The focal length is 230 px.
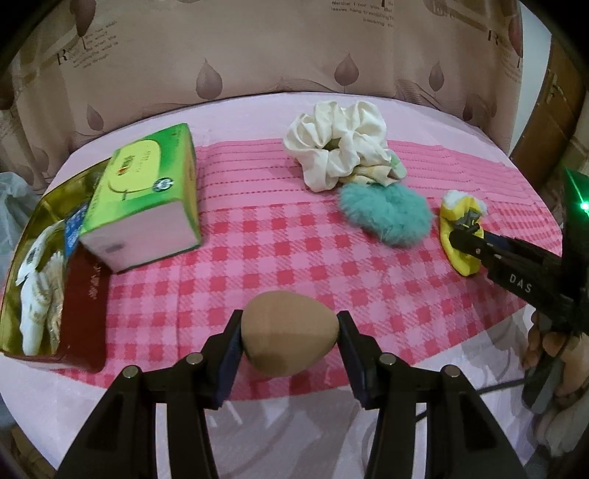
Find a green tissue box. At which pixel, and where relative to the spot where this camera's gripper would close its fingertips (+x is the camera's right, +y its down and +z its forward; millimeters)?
(147, 195), offset (-99, -75, 1)

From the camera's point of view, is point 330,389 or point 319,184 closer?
point 330,389

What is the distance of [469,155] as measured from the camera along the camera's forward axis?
0.991 ft

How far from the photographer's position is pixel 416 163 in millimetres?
263

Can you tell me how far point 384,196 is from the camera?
0.183 metres

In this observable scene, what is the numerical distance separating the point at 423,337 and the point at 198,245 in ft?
0.641

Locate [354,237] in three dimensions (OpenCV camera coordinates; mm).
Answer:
(55, -14, 188)

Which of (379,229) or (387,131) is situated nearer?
(379,229)

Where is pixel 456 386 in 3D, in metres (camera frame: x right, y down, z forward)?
(0.055, 0.044, 0.050)

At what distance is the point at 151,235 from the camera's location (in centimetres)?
14.9

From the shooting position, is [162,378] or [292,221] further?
[292,221]

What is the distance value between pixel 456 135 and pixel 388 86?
0.193 metres

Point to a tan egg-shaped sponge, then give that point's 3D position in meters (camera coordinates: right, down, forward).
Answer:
(289, 332), at (0.000, 0.034, 0.094)

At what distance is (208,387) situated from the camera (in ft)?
0.207

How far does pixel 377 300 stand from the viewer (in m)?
0.157

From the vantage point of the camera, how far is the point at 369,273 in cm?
16.9

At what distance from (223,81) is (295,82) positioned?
152mm

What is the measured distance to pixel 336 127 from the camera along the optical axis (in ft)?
0.579

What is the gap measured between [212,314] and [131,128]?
1.600 feet
